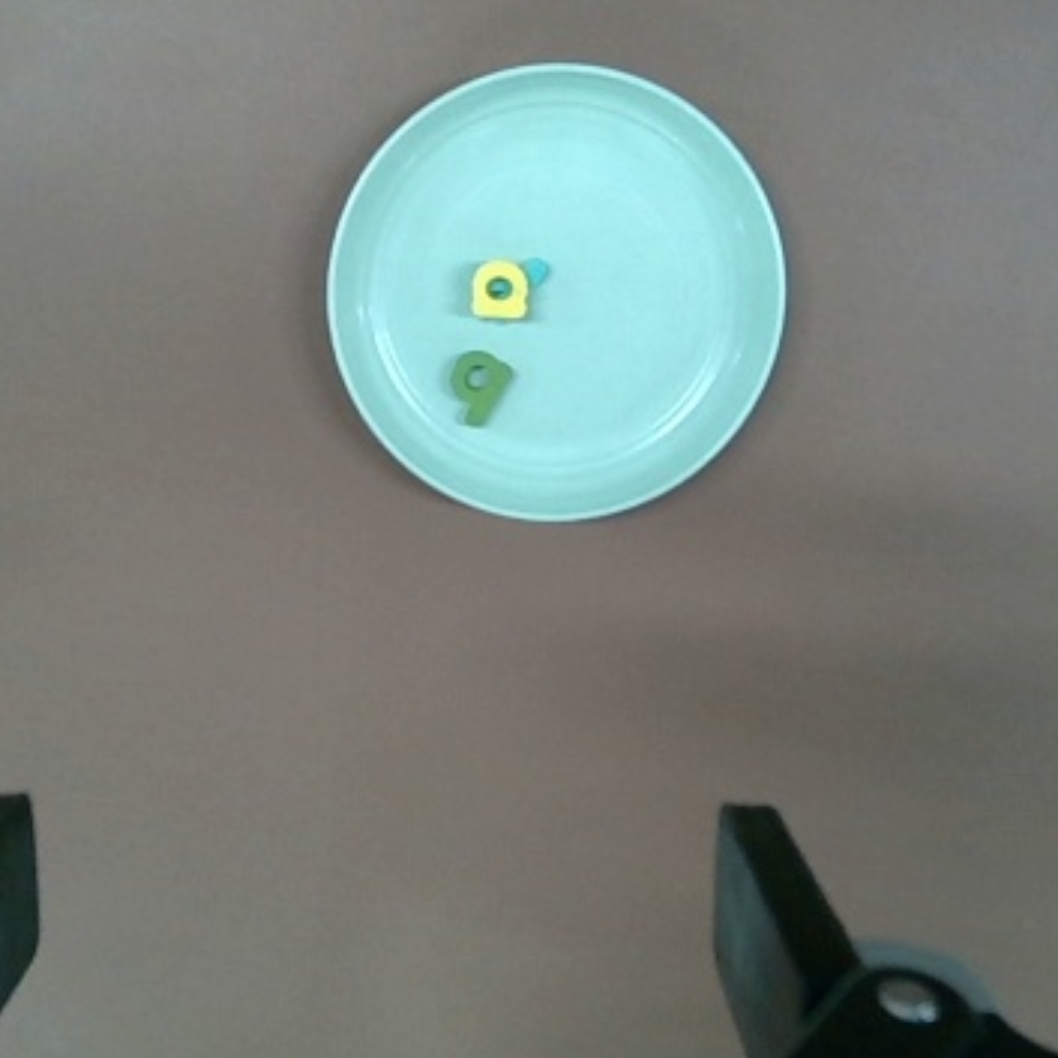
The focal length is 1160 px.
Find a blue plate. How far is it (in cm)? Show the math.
Pixel: (591, 175)
Endpoints: (394, 454), (719, 130)
Span in pixels = √((719 - 394)² + (454 - 130)²) = 459 px
True span ≈ 20.0 cm
Distance = focal length × true span / span in pixels = 1160 × 20.0 / 459 = 50.5 cm
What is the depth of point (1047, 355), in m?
0.529
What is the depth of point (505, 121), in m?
0.505
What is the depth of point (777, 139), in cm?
51.5
